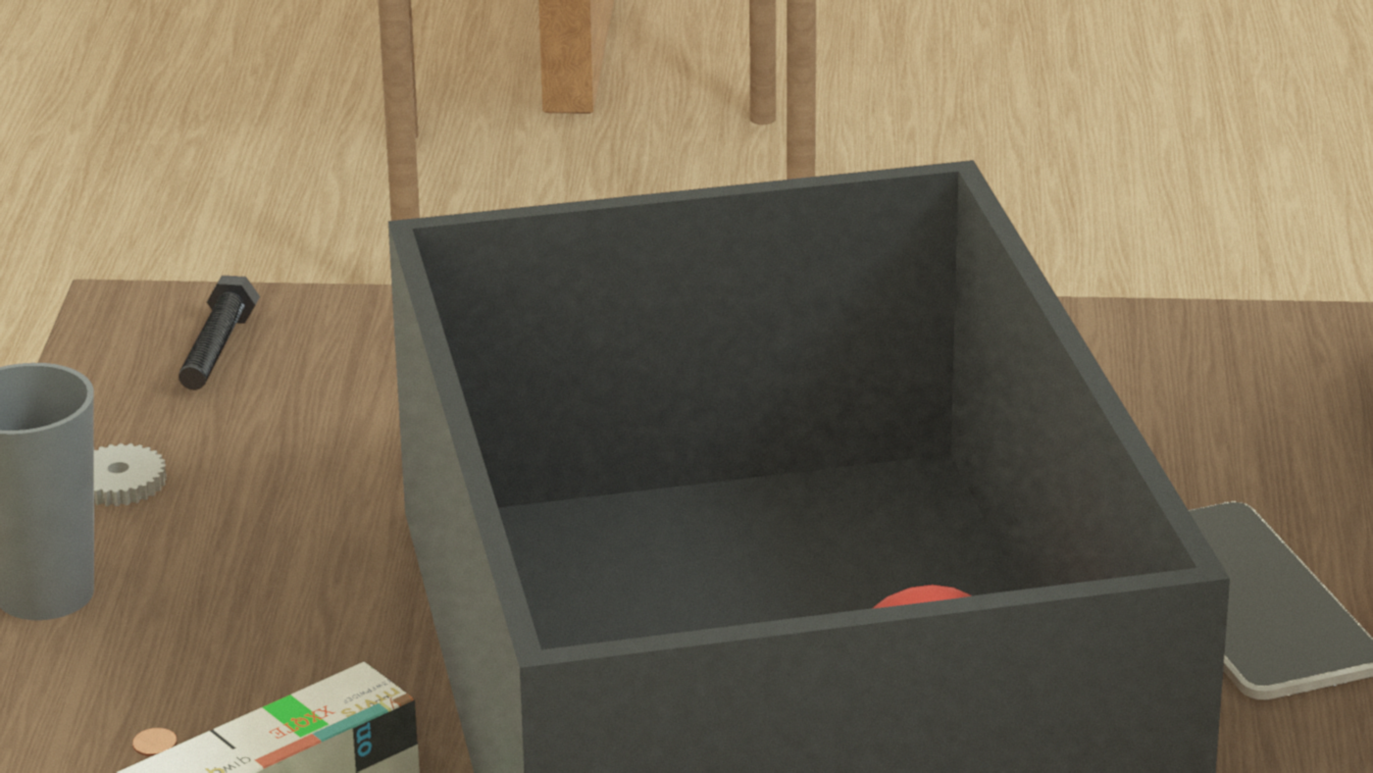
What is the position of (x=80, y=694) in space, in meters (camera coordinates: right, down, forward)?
(-0.291, 0.148, 1.779)

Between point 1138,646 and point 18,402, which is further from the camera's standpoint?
point 18,402

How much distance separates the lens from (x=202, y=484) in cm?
194.4

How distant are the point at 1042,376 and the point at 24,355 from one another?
1931 mm

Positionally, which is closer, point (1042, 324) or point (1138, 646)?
point (1138, 646)

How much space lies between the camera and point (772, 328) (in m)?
1.895

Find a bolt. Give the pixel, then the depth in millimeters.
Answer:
[218,328], 2052 millimeters

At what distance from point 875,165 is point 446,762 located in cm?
217.6

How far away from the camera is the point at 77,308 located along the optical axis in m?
2.112

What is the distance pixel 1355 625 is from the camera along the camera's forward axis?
1.801 meters

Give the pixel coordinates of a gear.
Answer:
(127, 474)

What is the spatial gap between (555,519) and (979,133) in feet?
6.762

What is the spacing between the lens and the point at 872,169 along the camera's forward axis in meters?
3.835

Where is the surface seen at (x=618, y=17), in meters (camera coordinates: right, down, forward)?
(-0.077, -0.416, 4.172)

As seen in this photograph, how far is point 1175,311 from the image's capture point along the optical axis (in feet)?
6.868

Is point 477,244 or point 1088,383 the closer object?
point 1088,383

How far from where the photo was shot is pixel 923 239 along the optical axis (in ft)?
6.193

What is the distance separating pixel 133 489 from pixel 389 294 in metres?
0.253

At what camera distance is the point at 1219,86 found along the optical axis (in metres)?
3.995
